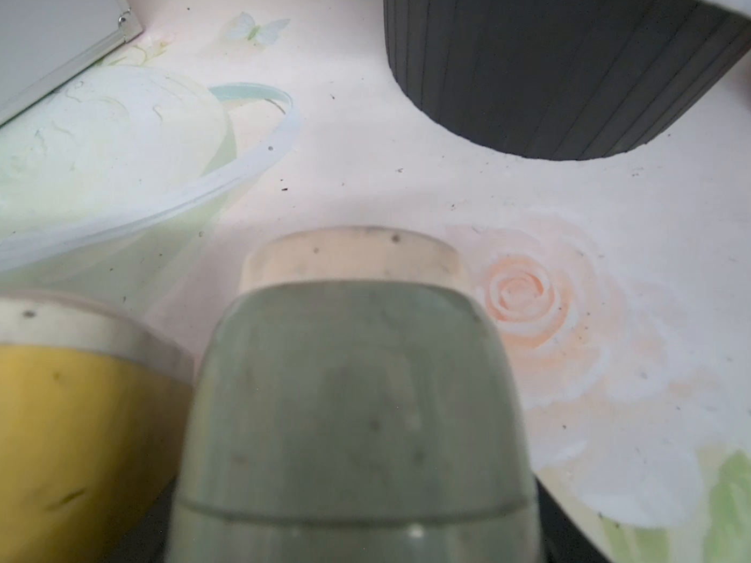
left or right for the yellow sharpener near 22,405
left
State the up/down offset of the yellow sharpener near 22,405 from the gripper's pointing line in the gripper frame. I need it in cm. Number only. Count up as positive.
+3.6
